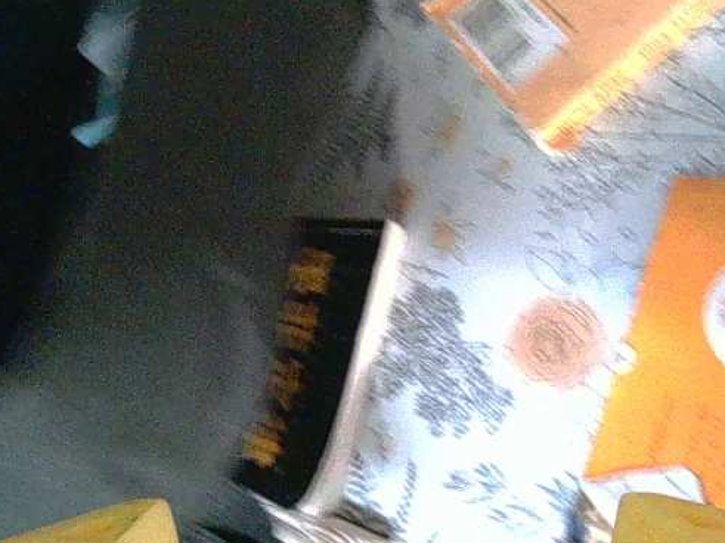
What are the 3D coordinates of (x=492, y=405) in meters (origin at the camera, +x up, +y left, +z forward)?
(-0.057, -0.056, 0.242)

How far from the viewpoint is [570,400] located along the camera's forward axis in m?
0.221

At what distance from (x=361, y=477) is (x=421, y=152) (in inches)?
6.58

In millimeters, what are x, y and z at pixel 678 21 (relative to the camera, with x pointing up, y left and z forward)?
(98, -123, 223)

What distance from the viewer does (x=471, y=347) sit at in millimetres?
255

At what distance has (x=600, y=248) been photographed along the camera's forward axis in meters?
0.231

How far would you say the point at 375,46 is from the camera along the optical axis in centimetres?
34.8

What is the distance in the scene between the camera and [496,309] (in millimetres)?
253

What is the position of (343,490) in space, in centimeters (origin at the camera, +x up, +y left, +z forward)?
(-10.6, 0.9, 27.4)

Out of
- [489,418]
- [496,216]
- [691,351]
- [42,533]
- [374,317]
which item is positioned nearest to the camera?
[42,533]

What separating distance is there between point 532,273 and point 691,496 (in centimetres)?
10.5

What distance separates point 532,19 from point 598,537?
213 millimetres

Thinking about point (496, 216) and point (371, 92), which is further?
point (371, 92)

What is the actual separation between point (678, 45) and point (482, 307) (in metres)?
0.134

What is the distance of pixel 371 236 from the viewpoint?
296 mm

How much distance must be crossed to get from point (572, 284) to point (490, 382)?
0.054m

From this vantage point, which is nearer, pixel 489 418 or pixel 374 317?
pixel 489 418

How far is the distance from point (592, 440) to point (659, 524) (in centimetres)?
13.9

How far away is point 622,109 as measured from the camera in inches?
9.48

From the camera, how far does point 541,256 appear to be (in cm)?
24.6

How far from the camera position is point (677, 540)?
0.071 meters

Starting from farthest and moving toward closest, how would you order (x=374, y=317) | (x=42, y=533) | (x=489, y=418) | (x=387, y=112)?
(x=387, y=112) → (x=374, y=317) → (x=489, y=418) → (x=42, y=533)

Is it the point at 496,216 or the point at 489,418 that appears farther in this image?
the point at 496,216
